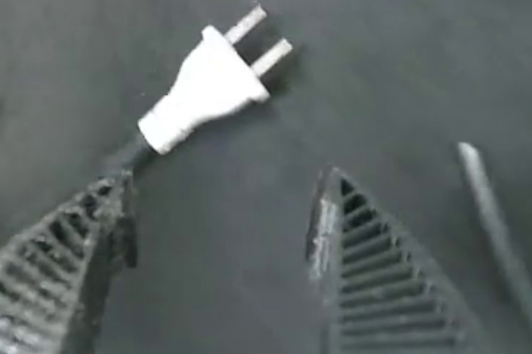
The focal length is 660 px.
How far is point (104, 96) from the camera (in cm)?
22.0
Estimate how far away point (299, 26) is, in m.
0.20
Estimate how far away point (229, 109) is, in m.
0.20
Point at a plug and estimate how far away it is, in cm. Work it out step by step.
Location: (214, 83)
Edge pixels: (195, 48), (229, 113)
Size in pixels = √((229 - 195)² + (113 - 48)²) = 73 px
Physical size ≈ 2.3 cm
Distance from the camera = focal length × physical size / size in pixels = 660 × 2.3 / 73 = 20.8 cm
